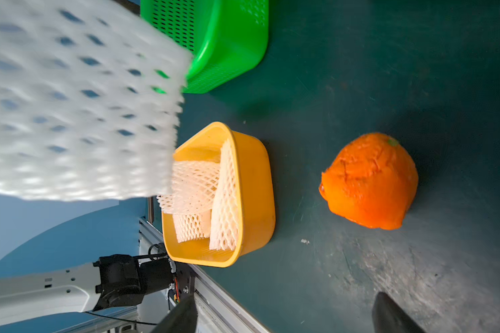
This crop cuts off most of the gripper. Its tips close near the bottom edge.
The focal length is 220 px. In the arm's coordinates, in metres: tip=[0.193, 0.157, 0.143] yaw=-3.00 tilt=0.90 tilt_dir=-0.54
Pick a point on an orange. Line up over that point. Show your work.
Orange: at (369, 180)
Spot straight below the gripper: (393, 252)
Offset right in the picture ≈ 0.007 m (measured parallel to the ground, though from here the point appears left of the landing spot)
Offset up in the picture ≈ 0.056 m
Picture right, in the arm's axes = (cos(yaw), sin(yaw)) = (cos(-3.00), sin(-3.00)) = (-0.990, -0.141)
Picture up, in the arm's axes = (-sin(yaw), cos(yaw)) = (0.141, -0.990)
Move = offset right × picture right + offset up × picture up = 0.007 × (-0.990, -0.141) + 0.056 × (0.141, -0.990) = (0.001, -0.056) m
Target = tip + move = (0.193, 0.157) + (0.001, -0.056) = (0.194, 0.101) m
Distance to move = √(0.001² + (-0.056)²) = 0.056 m
Already lined up (within 0.02 m)? 0.056 ≥ 0.02, so no
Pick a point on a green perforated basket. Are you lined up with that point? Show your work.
Green perforated basket: at (217, 25)
Spot straight below the gripper: (393, 252)
Offset right in the picture ≈ -0.130 m
Offset up in the picture ≈ 0.204 m
Picture right, in the arm's axes = (cos(yaw), sin(yaw)) = (cos(-3.00), sin(-3.00)) = (-0.990, -0.141)
Picture up, in the arm's axes = (-sin(yaw), cos(yaw)) = (0.141, -0.990)
Move = offset right × picture right + offset up × picture up = -0.130 × (-0.990, -0.141) + 0.204 × (0.141, -0.990) = (0.157, -0.184) m
Target = tip + move = (0.193, 0.157) + (0.157, -0.184) = (0.350, -0.027) m
Distance to move = √(0.157² + (-0.184)²) = 0.242 m
Lined up (within 0.02 m)? 0.242 ≥ 0.02, so no
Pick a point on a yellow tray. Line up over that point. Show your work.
Yellow tray: at (202, 147)
Spot straight below the gripper: (393, 252)
Offset right in the picture ≈ -0.255 m
Offset up in the picture ≈ 0.113 m
Picture right, in the arm's axes = (cos(yaw), sin(yaw)) = (cos(-3.00), sin(-3.00)) = (-0.990, -0.141)
Picture up, in the arm's axes = (-sin(yaw), cos(yaw)) = (0.141, -0.990)
Move = offset right × picture right + offset up × picture up = -0.255 × (-0.990, -0.141) + 0.113 × (0.141, -0.990) = (0.268, -0.076) m
Target = tip + move = (0.193, 0.157) + (0.268, -0.076) = (0.461, 0.081) m
Distance to move = √(0.268² + (-0.076)²) = 0.279 m
Already lined up (within 0.02 m)? 0.279 ≥ 0.02, so no
